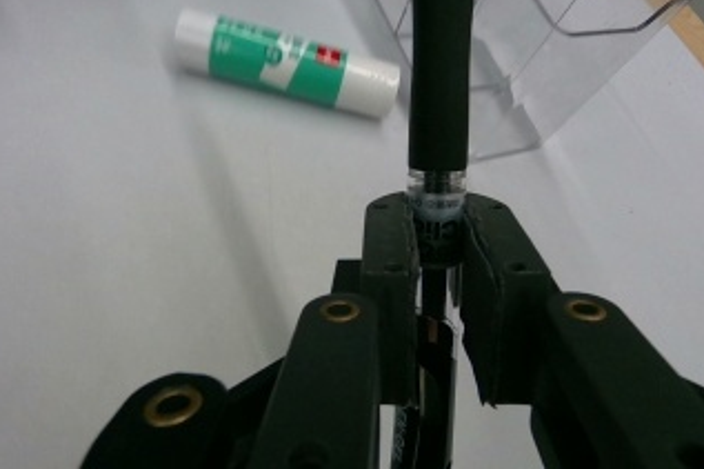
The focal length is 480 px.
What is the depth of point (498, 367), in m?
0.078
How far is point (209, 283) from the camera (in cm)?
17.5
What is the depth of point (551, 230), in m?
0.237
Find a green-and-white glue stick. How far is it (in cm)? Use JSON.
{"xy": [285, 63], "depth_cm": 20.5}
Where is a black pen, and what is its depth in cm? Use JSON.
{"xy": [440, 58], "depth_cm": 9.3}
